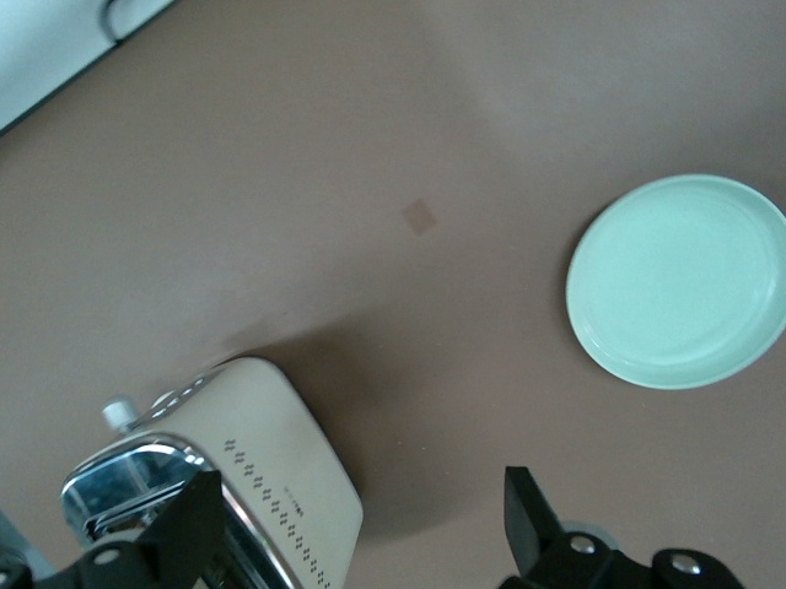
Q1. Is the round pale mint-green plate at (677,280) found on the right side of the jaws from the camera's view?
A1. yes

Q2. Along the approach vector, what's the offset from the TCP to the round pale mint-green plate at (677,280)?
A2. 28.8 cm

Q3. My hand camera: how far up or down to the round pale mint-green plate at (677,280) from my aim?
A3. 5.6 cm up

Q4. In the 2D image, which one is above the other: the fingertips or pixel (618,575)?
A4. the fingertips

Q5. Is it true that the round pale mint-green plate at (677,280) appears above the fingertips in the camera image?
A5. yes

